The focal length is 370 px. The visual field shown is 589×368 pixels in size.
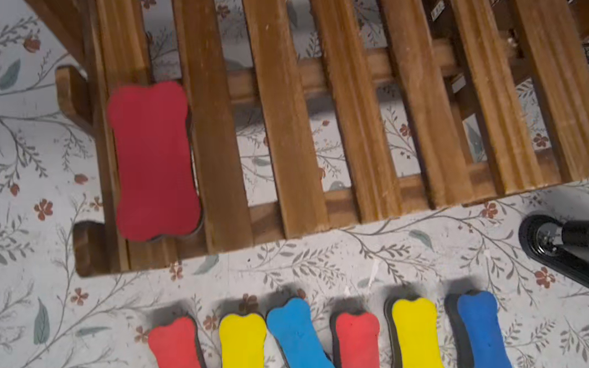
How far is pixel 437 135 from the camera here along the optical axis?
0.696ft

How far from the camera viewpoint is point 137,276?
12.38 inches

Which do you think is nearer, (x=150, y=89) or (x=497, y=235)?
(x=150, y=89)

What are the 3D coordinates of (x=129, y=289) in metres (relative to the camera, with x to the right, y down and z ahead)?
(-0.144, 0.085, 0.311)

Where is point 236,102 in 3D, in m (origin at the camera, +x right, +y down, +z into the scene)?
(-0.034, -0.043, 0.208)

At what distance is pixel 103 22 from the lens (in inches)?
7.64

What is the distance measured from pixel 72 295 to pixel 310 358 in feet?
0.68

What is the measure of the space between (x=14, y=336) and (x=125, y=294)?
0.308ft

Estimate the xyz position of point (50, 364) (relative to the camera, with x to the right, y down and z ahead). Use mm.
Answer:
(-203, 140, 292)

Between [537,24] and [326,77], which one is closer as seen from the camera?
[326,77]

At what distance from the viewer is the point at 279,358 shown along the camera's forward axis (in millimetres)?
322

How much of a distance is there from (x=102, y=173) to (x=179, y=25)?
0.09 meters

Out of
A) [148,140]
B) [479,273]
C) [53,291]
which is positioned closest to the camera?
[148,140]

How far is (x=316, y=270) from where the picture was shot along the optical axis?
33.9 cm

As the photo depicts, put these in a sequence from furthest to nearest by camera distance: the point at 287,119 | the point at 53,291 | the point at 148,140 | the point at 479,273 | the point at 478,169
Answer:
the point at 479,273 > the point at 53,291 > the point at 478,169 > the point at 287,119 > the point at 148,140

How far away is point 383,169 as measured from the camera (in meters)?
0.20

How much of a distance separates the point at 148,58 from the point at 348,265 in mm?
237

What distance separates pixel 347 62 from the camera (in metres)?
0.21

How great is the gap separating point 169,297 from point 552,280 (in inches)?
14.00

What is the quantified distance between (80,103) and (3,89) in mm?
226

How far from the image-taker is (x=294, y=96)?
0.20 m

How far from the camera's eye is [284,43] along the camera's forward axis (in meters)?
0.21
